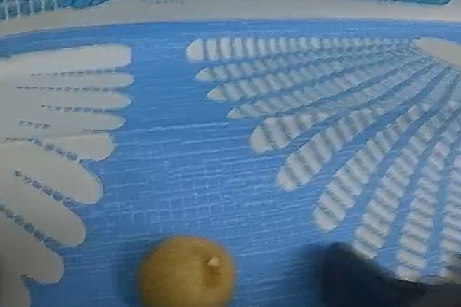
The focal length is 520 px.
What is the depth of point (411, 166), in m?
0.168
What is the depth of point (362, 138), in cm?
17.5
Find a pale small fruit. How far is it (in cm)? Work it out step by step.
Pixel: (187, 277)
Opposite edges: (138, 277), (233, 287)
Span in the image = sqrt((233 - 138)^2 + (287 - 277)^2) = 96 px
Real span: about 2.6 cm
Depth = focal length * real span / span in the image = 520 * 2.6 / 96 = 14.1 cm
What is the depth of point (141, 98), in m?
0.184
